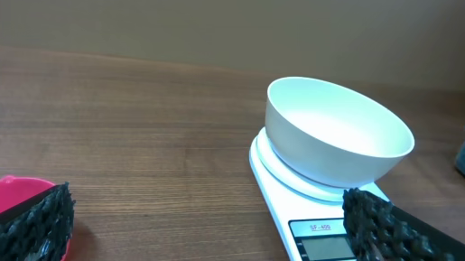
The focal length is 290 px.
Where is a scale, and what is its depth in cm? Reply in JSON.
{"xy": [303, 201], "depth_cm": 31.0}
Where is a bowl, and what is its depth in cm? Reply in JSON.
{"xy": [328, 149], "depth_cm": 27.2}
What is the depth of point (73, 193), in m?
0.289
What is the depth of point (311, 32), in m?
0.649
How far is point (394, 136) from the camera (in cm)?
34.1
